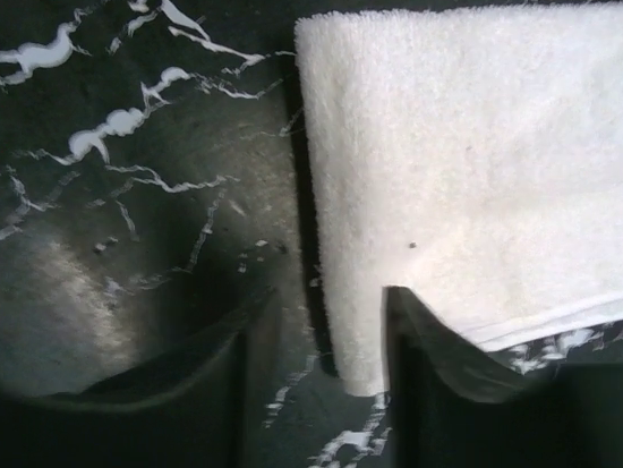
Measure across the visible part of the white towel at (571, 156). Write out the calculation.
Physical size ≈ 15.9 cm
Opposite edges: (565, 7), (578, 326)
Size in pixels = √((578 − 565)² + (326 − 7)²) = 319 px
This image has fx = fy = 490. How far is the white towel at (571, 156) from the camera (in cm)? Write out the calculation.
Depth = focal length × physical size ÷ size in pixels = 490 × 15.9 ÷ 319 = 24.4 cm
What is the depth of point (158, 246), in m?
0.195
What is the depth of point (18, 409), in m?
0.035
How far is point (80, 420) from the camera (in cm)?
4.2
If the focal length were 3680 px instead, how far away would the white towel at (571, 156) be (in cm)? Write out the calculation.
Depth = focal length × physical size ÷ size in pixels = 3680 × 15.9 ÷ 319 = 183.4 cm
